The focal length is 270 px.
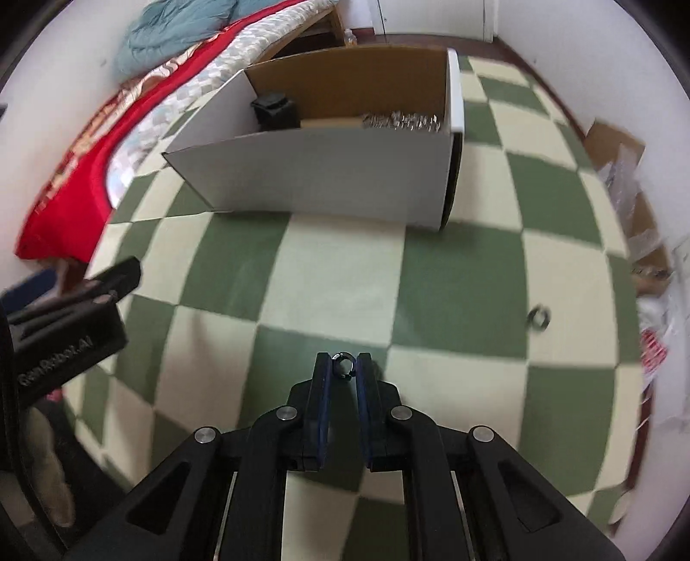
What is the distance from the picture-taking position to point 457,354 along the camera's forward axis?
123 millimetres

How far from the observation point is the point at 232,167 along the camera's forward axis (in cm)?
13.5

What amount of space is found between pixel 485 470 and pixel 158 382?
7.93 inches

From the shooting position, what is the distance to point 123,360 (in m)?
0.168

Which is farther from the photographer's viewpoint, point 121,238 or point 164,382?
point 121,238

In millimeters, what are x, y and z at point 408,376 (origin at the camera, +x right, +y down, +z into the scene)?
(33, 42, 125)

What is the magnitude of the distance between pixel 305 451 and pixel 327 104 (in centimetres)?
24.7

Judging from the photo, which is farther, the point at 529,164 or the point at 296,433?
the point at 529,164

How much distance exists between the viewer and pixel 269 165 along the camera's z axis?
12.9cm

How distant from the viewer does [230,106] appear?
170mm

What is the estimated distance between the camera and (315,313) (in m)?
0.147

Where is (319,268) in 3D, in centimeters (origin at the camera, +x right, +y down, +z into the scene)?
(-1.4, -1.5, 15.6)

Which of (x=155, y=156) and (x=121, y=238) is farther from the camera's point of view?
(x=155, y=156)

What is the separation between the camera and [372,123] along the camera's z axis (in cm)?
19.3

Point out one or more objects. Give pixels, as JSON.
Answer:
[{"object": "small dark ring", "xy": [343, 361]}, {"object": "bag", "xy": [655, 340]}]

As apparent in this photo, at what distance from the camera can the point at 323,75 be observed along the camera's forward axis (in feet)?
0.538

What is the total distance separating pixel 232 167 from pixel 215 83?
0.557m

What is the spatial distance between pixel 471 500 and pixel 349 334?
10.2 centimetres
